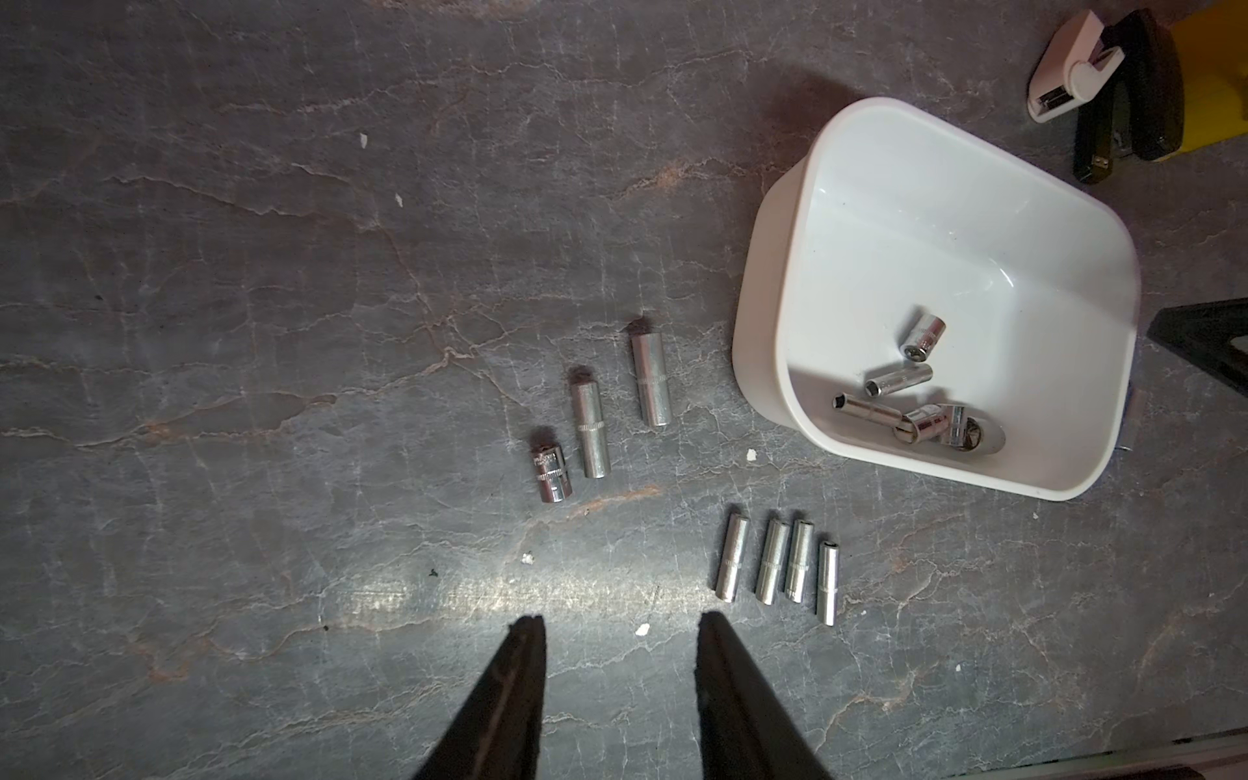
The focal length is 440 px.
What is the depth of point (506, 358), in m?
0.229
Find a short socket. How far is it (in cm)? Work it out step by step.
Position in the image: (925, 334)
Endpoints: (910, 359), (935, 316)
Size in the image = sqrt((935 - 910)^2 + (359 - 316)^2) = 50 px
Physical size: about 3.2 cm
Depth = focal length * physical size / size in the image = 440 * 3.2 / 50 = 28.2 cm
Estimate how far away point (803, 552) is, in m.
0.272
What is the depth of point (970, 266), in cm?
30.9
